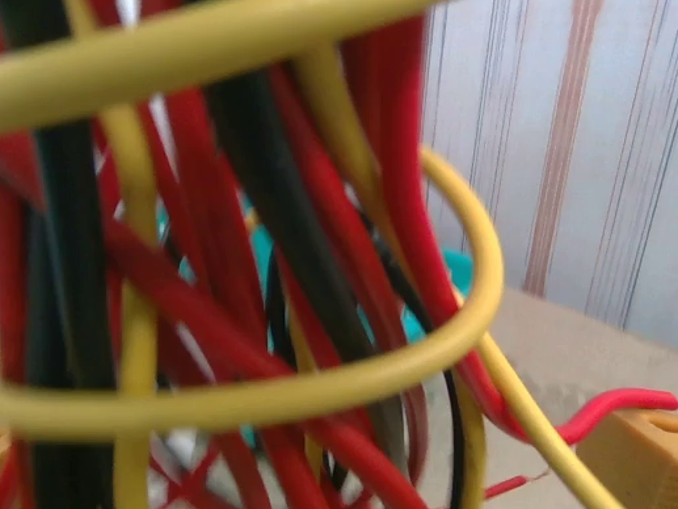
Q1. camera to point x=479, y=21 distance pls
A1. About 69 centimeters

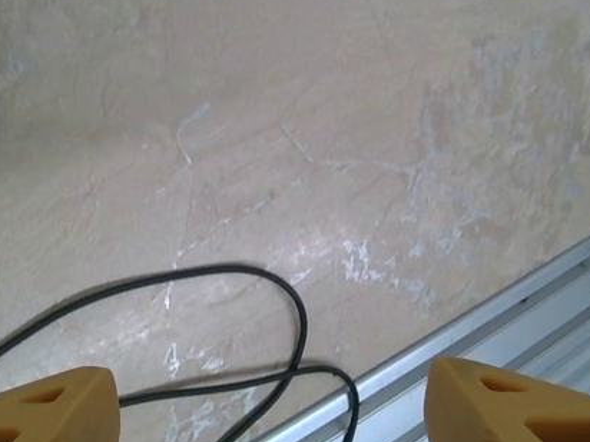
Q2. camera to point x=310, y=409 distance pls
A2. About 26 centimeters

